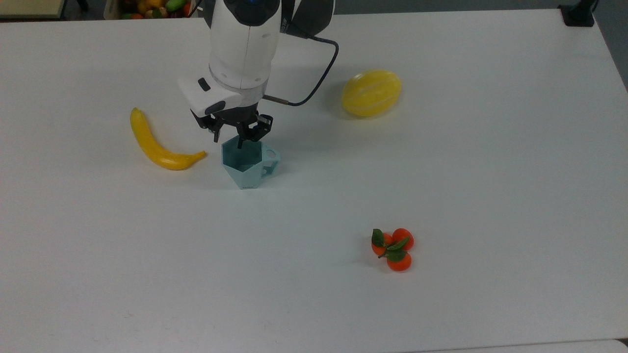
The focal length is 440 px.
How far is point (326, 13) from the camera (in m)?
0.62
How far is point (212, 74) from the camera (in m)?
0.61
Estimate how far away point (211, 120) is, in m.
0.78
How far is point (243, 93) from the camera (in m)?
0.62
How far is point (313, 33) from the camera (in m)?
0.64
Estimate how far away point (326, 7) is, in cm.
60.7
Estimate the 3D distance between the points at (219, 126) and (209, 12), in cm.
22.4
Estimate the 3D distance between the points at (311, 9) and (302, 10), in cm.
1.2
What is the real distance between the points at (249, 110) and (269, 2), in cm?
20.3
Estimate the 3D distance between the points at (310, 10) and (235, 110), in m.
0.18
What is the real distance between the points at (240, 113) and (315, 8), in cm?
19.5
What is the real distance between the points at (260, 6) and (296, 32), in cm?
12.4
